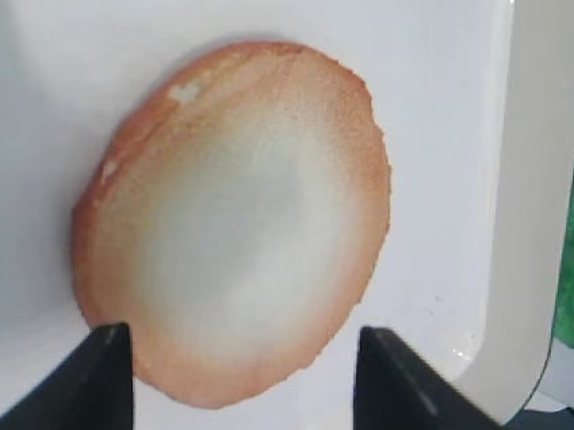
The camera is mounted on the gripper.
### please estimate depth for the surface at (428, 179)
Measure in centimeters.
23.1

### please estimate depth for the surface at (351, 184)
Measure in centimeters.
19.3

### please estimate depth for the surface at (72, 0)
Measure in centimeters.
13.7

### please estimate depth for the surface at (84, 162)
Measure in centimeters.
15.1

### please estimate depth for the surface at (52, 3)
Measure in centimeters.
13.5

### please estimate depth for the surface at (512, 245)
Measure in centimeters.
26.4

